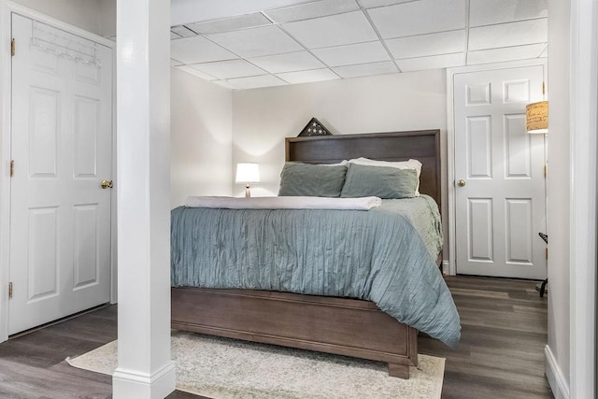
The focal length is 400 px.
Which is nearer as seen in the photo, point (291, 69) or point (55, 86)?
point (55, 86)

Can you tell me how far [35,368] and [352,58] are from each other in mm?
3374

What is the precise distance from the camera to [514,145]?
12.7ft

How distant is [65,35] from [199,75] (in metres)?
1.67

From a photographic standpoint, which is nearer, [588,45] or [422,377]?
[588,45]

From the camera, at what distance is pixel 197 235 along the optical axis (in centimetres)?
229

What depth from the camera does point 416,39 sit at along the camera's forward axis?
333 centimetres

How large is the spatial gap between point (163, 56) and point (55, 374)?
1.64 meters

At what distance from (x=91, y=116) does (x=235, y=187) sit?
224 centimetres

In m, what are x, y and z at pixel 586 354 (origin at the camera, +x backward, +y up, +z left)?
(-1.36, -0.53, -0.98)

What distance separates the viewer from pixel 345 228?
6.54 ft

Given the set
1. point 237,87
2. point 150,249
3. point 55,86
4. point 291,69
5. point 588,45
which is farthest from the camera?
point 237,87

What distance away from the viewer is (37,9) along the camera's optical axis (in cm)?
276

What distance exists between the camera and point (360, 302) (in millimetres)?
1970

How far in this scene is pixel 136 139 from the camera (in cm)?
167

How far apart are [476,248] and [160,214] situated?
11.0ft

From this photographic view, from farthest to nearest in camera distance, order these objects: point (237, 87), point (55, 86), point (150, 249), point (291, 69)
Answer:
point (237, 87) → point (291, 69) → point (55, 86) → point (150, 249)

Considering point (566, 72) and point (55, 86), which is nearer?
point (566, 72)

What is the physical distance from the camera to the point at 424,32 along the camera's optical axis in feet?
10.4

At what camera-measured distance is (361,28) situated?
309 cm

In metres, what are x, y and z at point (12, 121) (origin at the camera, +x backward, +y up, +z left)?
(-2.49, 0.49, 1.79)

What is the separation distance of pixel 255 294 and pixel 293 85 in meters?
3.17

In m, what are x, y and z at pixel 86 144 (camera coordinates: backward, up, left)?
(-3.01, 0.42, 1.60)
